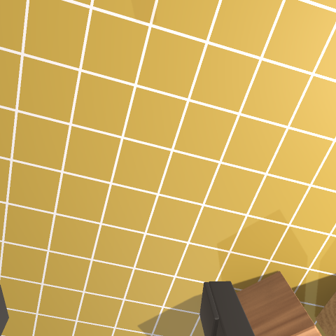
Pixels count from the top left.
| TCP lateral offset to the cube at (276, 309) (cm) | right by 11.9 |
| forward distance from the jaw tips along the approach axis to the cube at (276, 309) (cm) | 6.5 |
